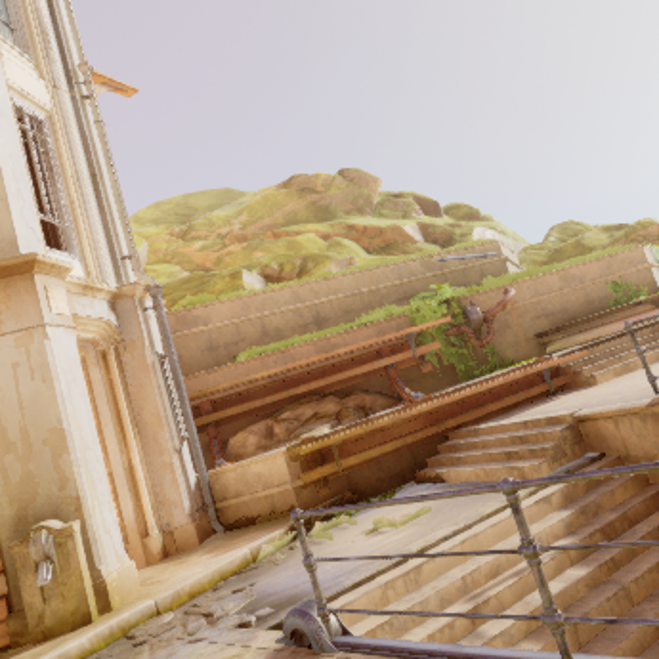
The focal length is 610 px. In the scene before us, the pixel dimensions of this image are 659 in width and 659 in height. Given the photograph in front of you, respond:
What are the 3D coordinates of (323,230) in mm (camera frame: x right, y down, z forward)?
(-123, -4096, 24679)

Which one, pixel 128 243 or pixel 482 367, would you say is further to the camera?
pixel 482 367

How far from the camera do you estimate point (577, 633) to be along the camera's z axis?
551cm

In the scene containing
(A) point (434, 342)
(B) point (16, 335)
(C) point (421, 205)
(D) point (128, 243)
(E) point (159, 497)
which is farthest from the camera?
(C) point (421, 205)

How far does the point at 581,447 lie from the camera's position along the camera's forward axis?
8259mm

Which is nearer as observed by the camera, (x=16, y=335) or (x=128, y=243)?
(x=16, y=335)

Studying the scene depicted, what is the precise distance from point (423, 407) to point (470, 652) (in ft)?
21.5

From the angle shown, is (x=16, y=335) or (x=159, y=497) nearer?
(x=16, y=335)

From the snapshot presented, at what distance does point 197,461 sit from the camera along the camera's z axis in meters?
11.0

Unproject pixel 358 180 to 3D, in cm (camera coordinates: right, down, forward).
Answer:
(149, -723, 2891)

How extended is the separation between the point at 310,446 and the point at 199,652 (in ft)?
13.7

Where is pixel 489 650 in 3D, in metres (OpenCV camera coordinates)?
(0.97, 1.89, 3.71)

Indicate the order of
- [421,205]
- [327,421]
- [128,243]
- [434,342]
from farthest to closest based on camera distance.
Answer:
[421,205], [434,342], [327,421], [128,243]

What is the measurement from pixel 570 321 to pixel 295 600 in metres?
11.0

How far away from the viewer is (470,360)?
46.3 feet

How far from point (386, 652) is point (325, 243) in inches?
805

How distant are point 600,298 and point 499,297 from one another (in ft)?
9.33

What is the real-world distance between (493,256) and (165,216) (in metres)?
19.4

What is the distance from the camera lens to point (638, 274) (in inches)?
609

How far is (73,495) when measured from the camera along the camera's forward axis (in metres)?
8.05

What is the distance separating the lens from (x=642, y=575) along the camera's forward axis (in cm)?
597

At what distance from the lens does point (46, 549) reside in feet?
24.6

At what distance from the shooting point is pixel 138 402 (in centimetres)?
1080
